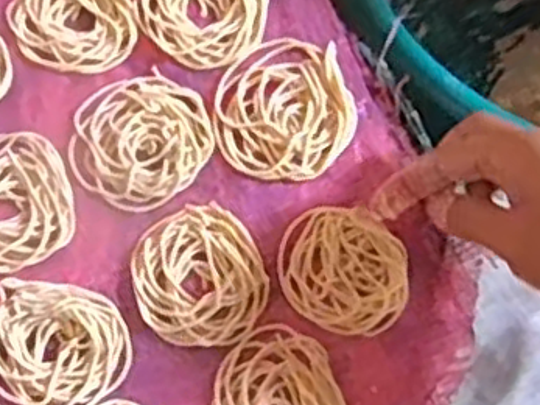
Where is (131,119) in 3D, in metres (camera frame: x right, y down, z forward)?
(-0.073, -0.044, 0.477)

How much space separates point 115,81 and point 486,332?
256 millimetres

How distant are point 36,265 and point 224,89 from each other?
0.138 meters

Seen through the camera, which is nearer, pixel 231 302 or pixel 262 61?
pixel 231 302

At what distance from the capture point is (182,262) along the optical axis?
449mm

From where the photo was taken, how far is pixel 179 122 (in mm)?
478

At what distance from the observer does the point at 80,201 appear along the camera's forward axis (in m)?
0.460

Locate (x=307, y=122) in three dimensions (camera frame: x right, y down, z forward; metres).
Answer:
(0.019, -0.042, 0.479)

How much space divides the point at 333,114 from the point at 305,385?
0.145m

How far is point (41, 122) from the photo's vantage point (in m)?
0.478

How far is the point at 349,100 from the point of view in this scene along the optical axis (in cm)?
49.0

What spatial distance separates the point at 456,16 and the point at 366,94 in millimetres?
387

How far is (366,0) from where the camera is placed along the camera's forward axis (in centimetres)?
64.5

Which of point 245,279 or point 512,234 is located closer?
point 512,234

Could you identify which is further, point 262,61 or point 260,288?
point 262,61

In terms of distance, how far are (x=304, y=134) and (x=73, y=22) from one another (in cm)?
14.3

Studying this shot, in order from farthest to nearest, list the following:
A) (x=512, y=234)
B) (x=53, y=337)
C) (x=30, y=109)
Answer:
(x=30, y=109)
(x=53, y=337)
(x=512, y=234)

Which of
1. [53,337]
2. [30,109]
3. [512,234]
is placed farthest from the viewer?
[30,109]

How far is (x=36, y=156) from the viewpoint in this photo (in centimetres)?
46.6

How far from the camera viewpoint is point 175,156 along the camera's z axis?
0.472 m

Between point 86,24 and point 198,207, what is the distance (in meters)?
0.126

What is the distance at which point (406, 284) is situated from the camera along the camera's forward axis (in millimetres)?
447

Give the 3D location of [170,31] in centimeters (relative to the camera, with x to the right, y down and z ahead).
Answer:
(-5.5, -9.3, 49.8)
